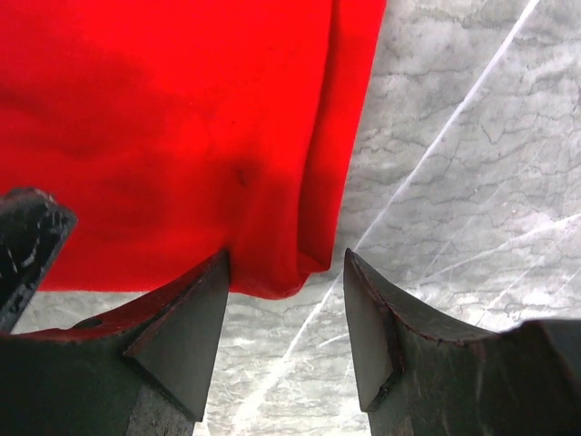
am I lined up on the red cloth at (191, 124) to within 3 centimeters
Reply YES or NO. NO
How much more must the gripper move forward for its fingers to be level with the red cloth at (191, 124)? The red cloth at (191, 124): 1.9 centimeters.
